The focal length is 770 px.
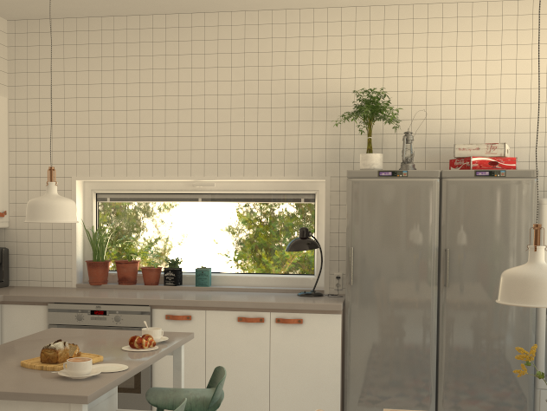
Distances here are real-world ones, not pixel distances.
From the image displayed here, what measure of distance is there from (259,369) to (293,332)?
1.09 feet

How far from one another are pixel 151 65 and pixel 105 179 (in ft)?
2.90

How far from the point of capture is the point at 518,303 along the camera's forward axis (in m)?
2.24

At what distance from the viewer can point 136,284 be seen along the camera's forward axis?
5.59 meters

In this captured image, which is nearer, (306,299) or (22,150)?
(306,299)

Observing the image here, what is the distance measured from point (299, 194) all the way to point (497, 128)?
142 centimetres

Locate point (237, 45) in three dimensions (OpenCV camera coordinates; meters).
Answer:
(-0.25, -1.12, 5.46)

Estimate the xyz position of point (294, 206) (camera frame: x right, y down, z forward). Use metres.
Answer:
(0.15, 0.01, 5.56)

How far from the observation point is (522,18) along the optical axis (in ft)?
17.0

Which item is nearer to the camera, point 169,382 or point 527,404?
point 527,404

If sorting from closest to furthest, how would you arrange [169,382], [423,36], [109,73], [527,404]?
[527,404] → [169,382] → [423,36] → [109,73]

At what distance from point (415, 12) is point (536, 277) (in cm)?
340

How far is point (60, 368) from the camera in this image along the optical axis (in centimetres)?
296

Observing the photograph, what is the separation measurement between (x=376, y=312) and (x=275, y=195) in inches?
49.9

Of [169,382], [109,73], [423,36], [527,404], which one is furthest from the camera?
[109,73]

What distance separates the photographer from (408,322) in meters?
4.74

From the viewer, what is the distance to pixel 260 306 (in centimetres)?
481

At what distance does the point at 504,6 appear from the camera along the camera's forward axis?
519cm

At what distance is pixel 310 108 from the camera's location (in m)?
5.37

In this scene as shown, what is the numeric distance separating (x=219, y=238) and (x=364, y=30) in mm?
1780

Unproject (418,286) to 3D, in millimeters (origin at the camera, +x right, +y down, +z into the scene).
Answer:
(894, 500, 4735)

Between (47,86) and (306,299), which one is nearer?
(306,299)

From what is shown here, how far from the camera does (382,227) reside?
188 inches
